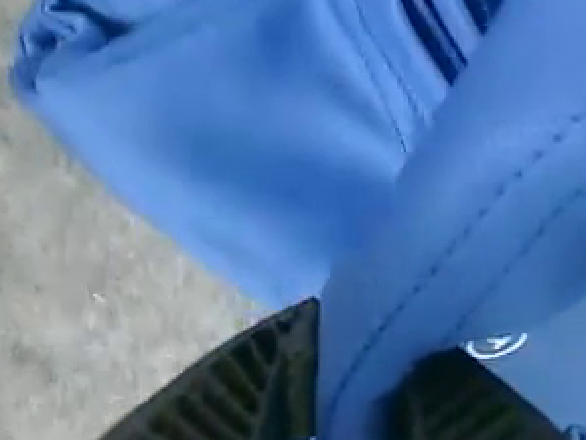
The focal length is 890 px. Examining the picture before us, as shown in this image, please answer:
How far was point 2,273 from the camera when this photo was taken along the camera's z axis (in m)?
0.236

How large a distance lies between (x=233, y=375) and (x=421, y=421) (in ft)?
0.079

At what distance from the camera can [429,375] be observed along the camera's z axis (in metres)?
0.117

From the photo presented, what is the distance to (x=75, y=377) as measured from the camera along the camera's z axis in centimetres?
24.9

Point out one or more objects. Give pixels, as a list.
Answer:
- blue shirt [257,87]

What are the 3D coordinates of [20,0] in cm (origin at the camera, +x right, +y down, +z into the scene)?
(-6.0, -4.9, 20.5)

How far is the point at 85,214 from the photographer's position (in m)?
0.227

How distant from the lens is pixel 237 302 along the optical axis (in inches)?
9.21

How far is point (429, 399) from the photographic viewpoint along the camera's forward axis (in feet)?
0.367

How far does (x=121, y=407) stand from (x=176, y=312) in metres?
0.034

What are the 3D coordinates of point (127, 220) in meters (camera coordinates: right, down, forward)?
(-0.041, 0.000, 0.227)

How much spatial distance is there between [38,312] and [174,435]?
0.485 feet

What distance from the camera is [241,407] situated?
0.108 metres

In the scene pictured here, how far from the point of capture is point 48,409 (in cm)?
25.4
